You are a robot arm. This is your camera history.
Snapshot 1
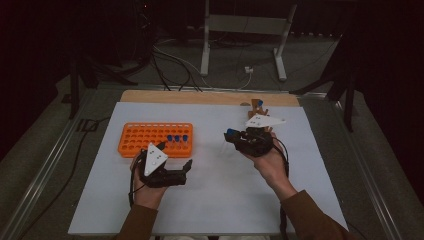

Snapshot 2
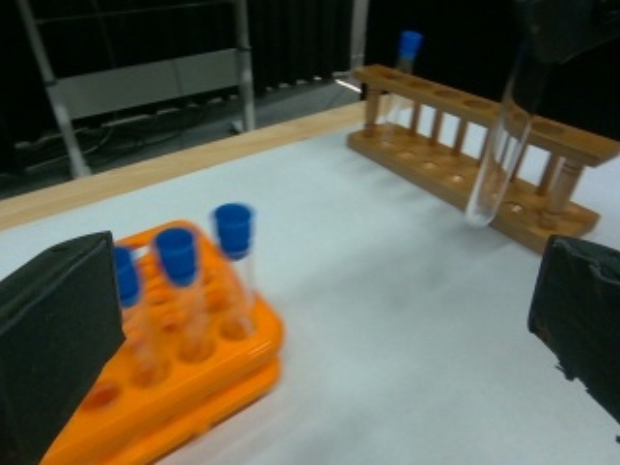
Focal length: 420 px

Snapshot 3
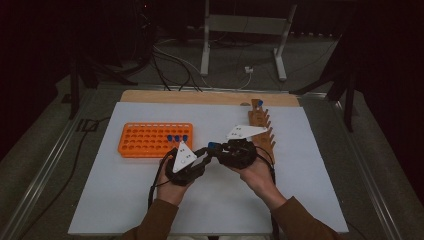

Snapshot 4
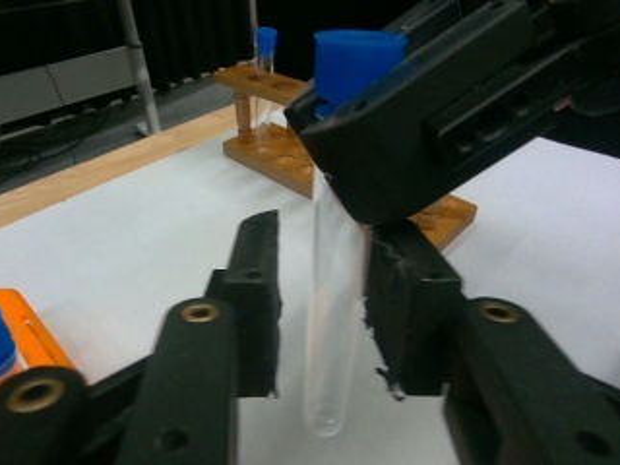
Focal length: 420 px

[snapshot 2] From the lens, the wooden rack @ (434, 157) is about 0.428m away.
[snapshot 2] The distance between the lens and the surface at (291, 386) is 0.233m.
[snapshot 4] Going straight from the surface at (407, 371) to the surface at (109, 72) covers 1.810m.
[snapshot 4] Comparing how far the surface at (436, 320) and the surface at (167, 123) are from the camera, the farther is the surface at (167, 123).
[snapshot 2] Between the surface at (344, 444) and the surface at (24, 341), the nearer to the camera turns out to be the surface at (24, 341).
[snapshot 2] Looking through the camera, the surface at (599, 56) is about 0.931m away.
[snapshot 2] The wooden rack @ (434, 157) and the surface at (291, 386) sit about 0.286m from each other.
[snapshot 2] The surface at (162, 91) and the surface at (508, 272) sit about 1.619m from each other.
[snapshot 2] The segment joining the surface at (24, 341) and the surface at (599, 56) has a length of 1.161m.
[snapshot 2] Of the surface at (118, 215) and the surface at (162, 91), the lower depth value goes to the surface at (118, 215).
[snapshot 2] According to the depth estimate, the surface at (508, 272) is 0.317m from the camera.
